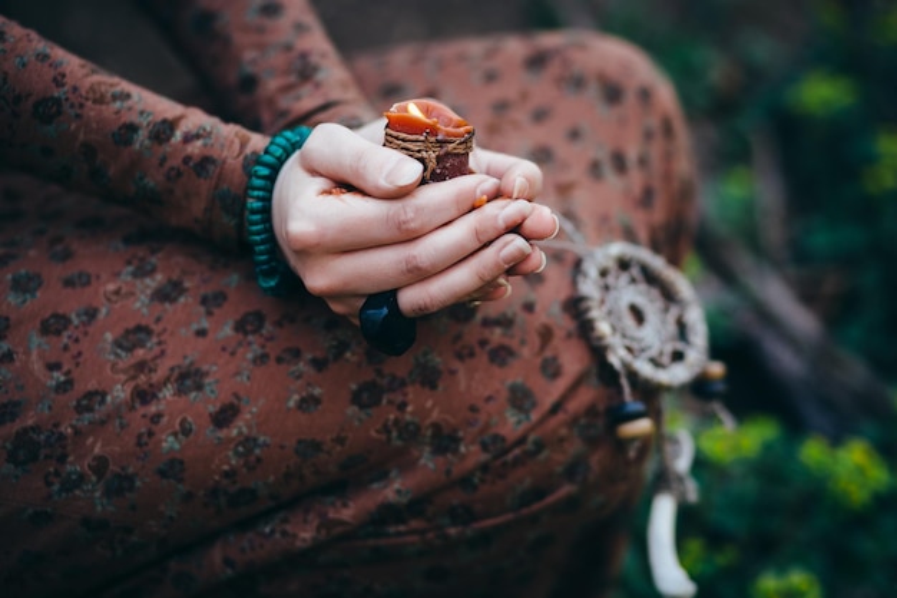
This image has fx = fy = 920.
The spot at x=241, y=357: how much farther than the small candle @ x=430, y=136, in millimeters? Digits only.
65
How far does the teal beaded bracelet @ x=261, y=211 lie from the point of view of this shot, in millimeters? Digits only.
434
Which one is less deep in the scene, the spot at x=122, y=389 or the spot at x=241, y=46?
spot at x=122, y=389
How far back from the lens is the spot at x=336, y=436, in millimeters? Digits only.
450
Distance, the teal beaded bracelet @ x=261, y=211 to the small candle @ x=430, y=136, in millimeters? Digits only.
97
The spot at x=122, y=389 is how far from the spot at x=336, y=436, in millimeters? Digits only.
105
